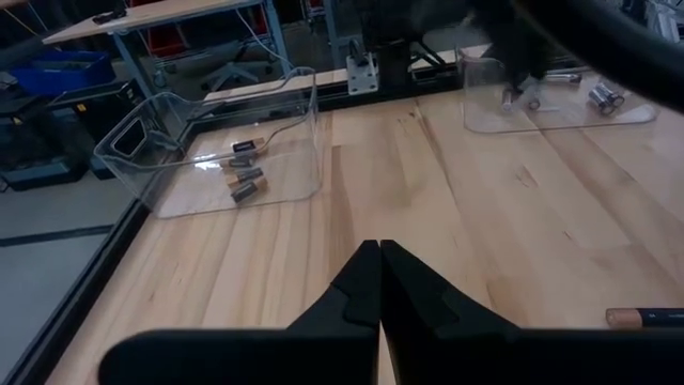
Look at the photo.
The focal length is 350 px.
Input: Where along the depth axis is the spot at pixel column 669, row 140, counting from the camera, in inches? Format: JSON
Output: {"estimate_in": 15.5}
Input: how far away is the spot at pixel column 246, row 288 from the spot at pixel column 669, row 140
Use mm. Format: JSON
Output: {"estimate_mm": 497}
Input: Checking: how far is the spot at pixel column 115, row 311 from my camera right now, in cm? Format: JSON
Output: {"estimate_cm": 33.9}
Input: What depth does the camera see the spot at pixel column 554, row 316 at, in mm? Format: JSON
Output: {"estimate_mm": 264}
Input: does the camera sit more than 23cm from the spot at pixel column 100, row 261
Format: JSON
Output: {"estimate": true}
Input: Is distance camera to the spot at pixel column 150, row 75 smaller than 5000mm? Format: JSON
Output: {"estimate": true}
